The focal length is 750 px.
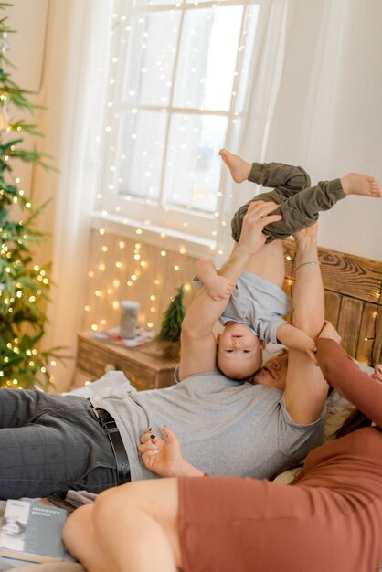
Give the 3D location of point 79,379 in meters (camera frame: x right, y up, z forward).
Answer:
(-0.51, -0.42, 3.38)

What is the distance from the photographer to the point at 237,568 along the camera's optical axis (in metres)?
1.40

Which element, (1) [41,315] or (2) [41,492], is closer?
(2) [41,492]

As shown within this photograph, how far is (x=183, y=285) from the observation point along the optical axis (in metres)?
3.05

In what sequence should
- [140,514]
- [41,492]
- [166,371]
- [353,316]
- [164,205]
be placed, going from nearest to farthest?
[140,514] → [41,492] → [353,316] → [166,371] → [164,205]

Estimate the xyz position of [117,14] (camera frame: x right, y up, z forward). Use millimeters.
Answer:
(-348, 1285, 3525)

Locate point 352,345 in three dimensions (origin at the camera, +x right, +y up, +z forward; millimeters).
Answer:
(518, -192, 2396)

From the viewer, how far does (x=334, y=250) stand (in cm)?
249

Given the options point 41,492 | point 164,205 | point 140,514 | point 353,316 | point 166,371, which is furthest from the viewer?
point 164,205

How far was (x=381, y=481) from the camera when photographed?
5.09 feet

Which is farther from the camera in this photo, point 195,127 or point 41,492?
point 195,127

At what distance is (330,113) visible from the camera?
254 centimetres

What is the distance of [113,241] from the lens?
3.65 metres

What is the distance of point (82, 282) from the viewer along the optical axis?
12.2 ft

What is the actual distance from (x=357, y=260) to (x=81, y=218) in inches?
66.8

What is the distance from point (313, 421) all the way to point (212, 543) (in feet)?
2.03

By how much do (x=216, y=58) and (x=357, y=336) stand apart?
1463 millimetres

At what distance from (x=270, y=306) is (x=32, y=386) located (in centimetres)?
166

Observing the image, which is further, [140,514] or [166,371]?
[166,371]

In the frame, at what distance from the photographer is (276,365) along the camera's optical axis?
212 centimetres

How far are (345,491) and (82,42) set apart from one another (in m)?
2.68

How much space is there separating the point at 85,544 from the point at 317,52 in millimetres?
1757

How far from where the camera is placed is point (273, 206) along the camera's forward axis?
1.97 meters
